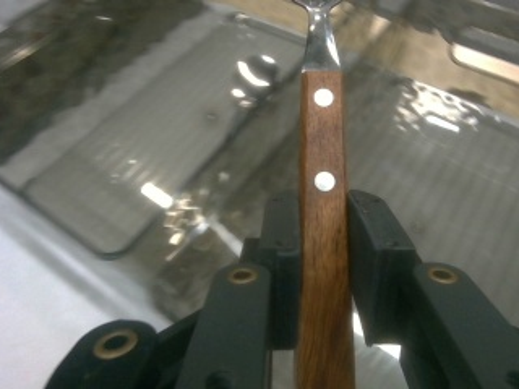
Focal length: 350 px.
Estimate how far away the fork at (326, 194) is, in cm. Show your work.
True span ≈ 1.2 cm
Endpoints: (299, 194), (347, 194)
Span in the image = 347 − 299 = 48 px
Depth = focal length × true span ÷ span in the image = 350 × 1.2 ÷ 48 = 8.8 cm
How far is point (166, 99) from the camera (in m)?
0.295
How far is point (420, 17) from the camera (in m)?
0.256
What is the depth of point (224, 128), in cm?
27.6
